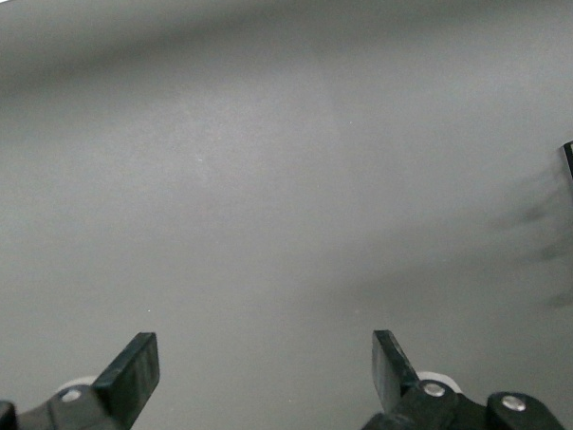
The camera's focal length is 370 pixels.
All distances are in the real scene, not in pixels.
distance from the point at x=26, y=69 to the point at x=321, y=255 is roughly 52 centimeters
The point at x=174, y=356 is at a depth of 59 centimeters.
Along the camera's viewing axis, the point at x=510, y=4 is 53 centimeters out.
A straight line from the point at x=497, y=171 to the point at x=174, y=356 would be 58 centimeters long.
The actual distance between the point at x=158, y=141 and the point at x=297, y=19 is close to 27 centimeters.
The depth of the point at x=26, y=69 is 55 centimeters.
